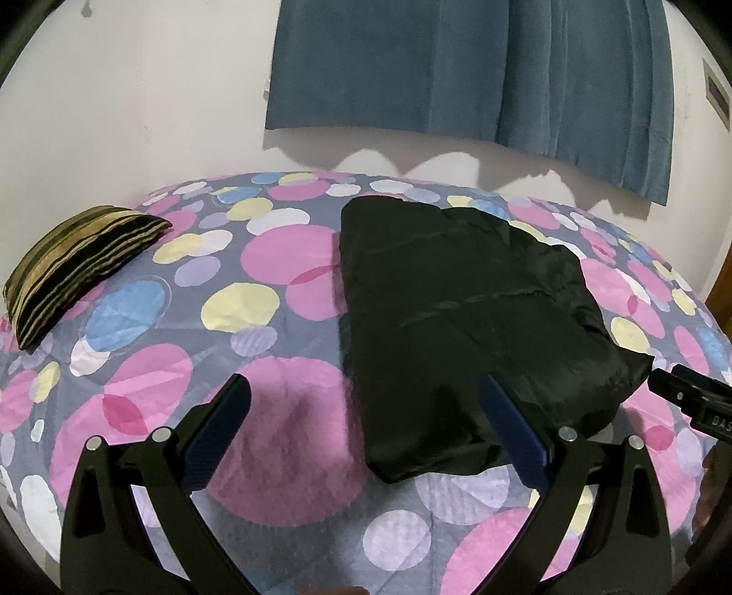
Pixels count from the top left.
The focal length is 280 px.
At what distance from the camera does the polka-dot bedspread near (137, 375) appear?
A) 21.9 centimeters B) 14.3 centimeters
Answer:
A) 21.9 centimeters
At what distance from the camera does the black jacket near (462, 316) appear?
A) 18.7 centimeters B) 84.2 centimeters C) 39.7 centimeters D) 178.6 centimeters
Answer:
A) 18.7 centimeters
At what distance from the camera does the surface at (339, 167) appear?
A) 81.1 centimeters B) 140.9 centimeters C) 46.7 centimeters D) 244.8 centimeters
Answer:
A) 81.1 centimeters
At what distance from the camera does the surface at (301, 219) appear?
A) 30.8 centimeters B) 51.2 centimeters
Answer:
B) 51.2 centimeters
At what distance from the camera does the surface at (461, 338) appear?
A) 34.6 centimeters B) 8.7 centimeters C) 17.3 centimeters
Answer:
C) 17.3 centimeters
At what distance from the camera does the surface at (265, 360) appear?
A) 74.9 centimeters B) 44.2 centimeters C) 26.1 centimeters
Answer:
C) 26.1 centimeters
